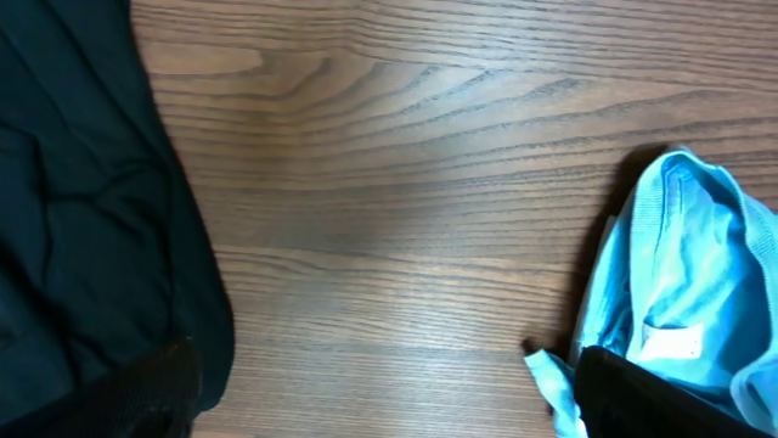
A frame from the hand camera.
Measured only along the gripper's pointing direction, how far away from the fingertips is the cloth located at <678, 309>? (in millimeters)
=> 131 mm
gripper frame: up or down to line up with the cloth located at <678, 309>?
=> down
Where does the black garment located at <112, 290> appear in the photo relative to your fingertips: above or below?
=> above
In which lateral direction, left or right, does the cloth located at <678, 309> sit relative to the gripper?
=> right
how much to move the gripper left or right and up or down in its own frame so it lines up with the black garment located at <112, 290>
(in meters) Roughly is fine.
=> left: 0.18 m and down: 0.08 m
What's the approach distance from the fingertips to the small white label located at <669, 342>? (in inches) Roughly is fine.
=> 5 in
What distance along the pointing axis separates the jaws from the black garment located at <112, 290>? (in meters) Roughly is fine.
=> 0.14 m
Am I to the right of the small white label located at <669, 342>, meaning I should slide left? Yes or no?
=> no
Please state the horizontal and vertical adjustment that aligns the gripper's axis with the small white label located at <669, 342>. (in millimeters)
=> right: 184 mm and down: 113 mm
